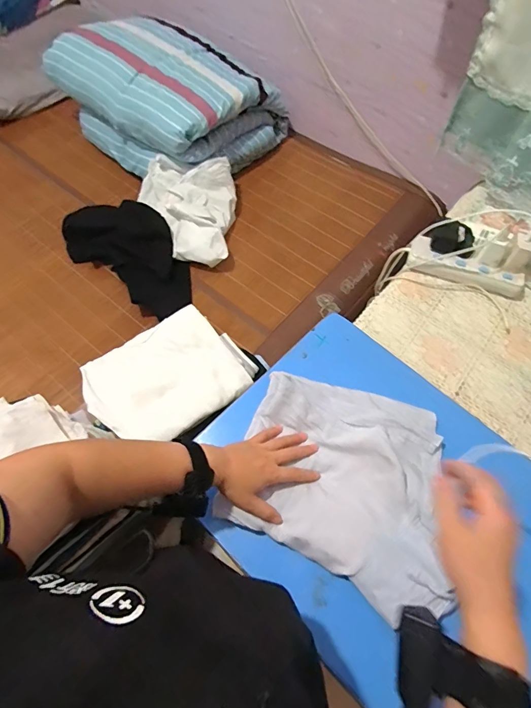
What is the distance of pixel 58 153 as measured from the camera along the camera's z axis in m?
1.43

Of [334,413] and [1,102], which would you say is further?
[1,102]

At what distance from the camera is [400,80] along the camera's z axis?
1.15 m

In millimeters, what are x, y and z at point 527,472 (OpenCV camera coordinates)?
(409, 185, 607)

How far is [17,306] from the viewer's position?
3.620ft

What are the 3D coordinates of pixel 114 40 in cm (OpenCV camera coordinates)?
(-47.7, -99.2, 123.1)

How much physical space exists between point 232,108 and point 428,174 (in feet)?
2.20

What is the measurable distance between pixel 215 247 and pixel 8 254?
65.9 centimetres

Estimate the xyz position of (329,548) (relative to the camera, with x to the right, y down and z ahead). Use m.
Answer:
(0.082, 0.250, 0.498)

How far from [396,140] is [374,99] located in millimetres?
146

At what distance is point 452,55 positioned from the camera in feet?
3.34

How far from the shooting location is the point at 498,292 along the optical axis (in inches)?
28.59

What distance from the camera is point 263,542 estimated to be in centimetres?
53.2

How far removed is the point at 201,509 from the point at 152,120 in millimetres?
1084

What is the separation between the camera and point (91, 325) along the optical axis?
42.02 inches

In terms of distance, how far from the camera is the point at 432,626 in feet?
1.03

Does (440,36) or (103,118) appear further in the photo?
(103,118)

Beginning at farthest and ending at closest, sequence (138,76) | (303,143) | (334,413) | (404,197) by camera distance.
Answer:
(303,143), (404,197), (138,76), (334,413)

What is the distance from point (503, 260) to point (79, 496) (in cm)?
75.3

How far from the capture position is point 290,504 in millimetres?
525

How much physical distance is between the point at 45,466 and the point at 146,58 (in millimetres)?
1351

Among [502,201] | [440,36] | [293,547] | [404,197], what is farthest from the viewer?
[404,197]

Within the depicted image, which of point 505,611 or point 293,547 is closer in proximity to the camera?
point 505,611
